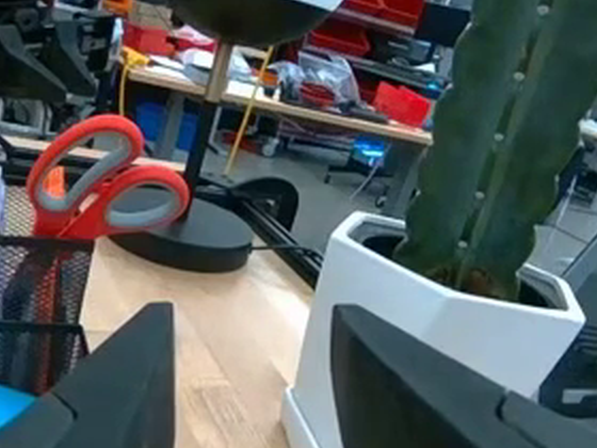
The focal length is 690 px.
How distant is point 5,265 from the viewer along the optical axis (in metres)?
0.34

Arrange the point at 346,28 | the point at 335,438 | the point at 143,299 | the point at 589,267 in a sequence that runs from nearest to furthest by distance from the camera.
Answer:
the point at 335,438 < the point at 143,299 < the point at 589,267 < the point at 346,28

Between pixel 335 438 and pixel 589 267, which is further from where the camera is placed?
pixel 589 267

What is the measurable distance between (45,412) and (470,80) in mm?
325

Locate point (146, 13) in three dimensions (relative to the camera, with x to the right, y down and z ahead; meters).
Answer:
(-0.575, -0.790, 2.523)

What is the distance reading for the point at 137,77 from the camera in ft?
7.60

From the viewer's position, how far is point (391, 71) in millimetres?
3586

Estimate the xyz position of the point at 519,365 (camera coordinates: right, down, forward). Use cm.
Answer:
(10.6, 7.0, 36.2)

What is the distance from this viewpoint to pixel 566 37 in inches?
13.51

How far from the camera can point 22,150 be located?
0.74 m

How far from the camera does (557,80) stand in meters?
0.35

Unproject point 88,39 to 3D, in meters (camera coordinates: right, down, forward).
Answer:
(-0.189, -0.166, 0.595)

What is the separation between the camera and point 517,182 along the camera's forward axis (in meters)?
0.37

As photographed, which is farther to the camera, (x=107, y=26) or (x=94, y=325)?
(x=107, y=26)

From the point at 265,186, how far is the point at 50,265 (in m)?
0.52

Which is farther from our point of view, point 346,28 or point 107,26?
point 346,28

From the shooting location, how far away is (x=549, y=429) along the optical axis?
0.07 metres

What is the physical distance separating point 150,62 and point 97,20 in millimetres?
1969

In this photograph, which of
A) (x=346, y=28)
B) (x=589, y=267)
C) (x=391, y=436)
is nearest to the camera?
(x=391, y=436)

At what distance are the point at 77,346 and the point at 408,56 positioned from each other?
156.90 inches

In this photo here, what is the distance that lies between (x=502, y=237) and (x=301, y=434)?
15.6 cm

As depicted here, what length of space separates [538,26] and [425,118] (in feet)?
8.87

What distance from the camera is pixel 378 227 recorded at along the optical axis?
441mm
